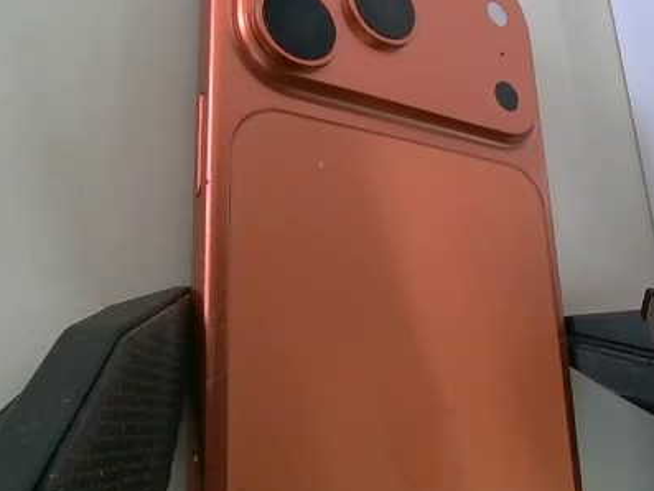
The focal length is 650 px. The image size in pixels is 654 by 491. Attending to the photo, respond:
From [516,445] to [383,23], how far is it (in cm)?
7.9

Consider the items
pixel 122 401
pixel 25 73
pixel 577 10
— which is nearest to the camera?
pixel 122 401

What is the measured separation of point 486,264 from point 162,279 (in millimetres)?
57

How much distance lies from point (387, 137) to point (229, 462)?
5.9 centimetres

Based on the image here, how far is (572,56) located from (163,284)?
12.8cm

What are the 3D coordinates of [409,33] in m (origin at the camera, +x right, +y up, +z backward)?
(0.015, 0.039, -0.118)

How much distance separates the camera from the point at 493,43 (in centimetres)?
13.1

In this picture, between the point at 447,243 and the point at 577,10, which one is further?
the point at 577,10

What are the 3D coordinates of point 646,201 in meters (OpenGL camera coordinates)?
(0.086, 0.012, -0.169)

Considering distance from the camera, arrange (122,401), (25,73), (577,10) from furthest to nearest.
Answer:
1. (577,10)
2. (25,73)
3. (122,401)

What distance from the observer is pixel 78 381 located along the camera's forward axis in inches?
2.69

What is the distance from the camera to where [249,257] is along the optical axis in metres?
0.10

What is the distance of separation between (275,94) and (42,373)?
0.06 metres

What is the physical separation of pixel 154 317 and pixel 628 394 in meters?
0.09

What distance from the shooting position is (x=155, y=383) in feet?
0.27

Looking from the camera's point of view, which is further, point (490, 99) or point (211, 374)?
point (490, 99)

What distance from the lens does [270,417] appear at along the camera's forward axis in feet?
0.30

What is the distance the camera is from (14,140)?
97 mm

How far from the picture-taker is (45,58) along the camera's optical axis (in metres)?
0.10

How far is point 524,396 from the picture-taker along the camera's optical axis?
4.61 inches

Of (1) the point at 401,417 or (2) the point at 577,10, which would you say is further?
(2) the point at 577,10

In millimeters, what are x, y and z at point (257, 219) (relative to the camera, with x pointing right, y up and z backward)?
(-10, 4, -97)

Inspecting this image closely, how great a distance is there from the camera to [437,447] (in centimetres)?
10.6
